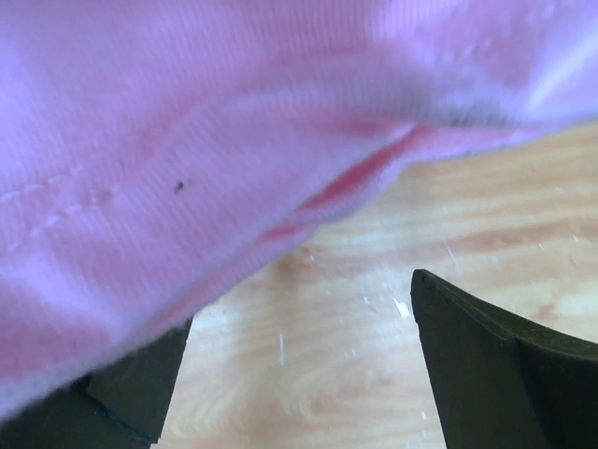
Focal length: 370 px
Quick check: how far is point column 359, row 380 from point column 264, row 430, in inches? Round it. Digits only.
3
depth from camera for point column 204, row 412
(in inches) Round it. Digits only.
10
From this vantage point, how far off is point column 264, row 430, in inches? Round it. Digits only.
11
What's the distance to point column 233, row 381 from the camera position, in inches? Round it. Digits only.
10
